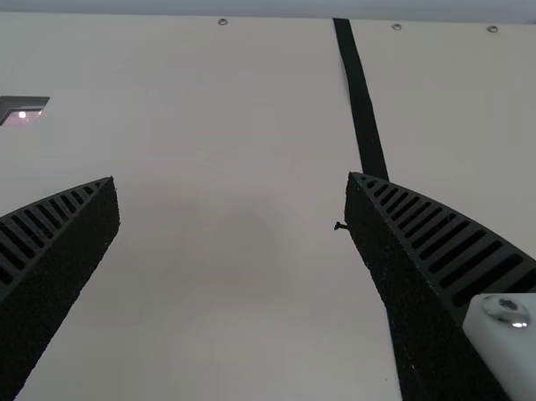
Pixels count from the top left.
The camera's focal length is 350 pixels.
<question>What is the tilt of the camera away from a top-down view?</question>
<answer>34°.</answer>
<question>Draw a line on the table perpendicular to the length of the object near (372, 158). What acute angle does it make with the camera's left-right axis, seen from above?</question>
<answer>2°.</answer>
